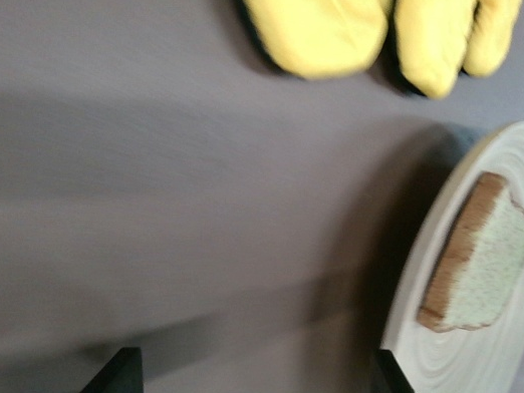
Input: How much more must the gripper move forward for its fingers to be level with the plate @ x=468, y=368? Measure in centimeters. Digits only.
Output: 16.1
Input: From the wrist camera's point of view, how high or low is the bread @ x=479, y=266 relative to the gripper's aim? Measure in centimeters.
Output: 3.1 up
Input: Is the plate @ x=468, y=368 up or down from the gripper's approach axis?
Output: down
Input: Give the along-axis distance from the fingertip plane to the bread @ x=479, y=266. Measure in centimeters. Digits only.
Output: 7.2
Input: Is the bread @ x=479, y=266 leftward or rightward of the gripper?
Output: right
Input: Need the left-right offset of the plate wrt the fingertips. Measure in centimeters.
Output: 17.1 right
